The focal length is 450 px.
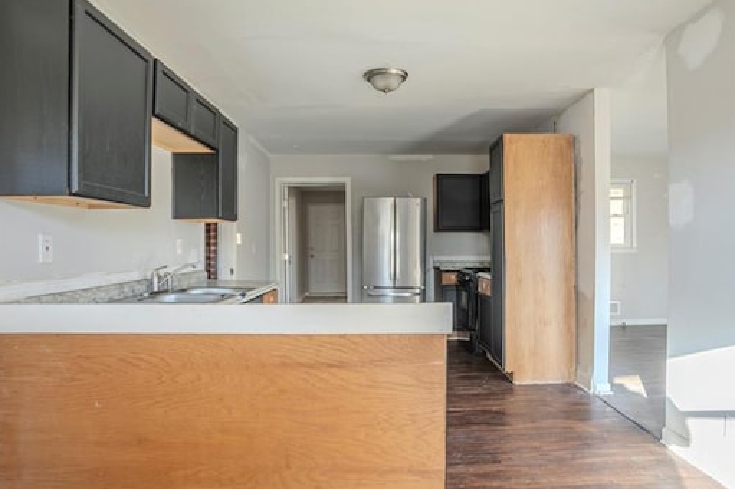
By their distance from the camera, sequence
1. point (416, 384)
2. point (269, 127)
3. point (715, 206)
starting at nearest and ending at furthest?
point (416, 384)
point (715, 206)
point (269, 127)

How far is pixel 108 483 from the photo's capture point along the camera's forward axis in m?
1.49

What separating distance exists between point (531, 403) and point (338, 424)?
2384mm

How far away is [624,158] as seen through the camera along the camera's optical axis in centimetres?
614

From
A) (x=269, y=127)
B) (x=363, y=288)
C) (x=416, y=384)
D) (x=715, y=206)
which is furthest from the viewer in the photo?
(x=363, y=288)

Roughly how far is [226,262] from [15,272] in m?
2.61

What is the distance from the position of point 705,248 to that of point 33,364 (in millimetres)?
2925

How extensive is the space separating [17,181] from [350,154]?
15.5ft

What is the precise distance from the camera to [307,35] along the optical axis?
2.56 m

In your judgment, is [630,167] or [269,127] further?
[630,167]

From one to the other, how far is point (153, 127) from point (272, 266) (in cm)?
393

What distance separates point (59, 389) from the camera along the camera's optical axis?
58.7 inches

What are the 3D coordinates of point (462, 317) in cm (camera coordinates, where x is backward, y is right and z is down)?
(-554, 119, 91)

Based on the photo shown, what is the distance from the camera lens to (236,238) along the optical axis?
4503 millimetres

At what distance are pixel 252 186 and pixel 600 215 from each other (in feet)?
11.9

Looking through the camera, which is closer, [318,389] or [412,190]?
[318,389]

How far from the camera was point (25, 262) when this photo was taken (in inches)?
69.0

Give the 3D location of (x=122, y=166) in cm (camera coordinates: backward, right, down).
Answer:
(-184, -98, -32)

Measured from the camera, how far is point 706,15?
7.24 ft

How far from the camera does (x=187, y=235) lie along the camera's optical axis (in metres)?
3.42

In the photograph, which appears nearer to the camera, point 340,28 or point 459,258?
point 340,28

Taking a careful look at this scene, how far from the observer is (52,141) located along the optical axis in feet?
5.12

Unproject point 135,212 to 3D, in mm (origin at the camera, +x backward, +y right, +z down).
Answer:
(-2634, -1331, -186)
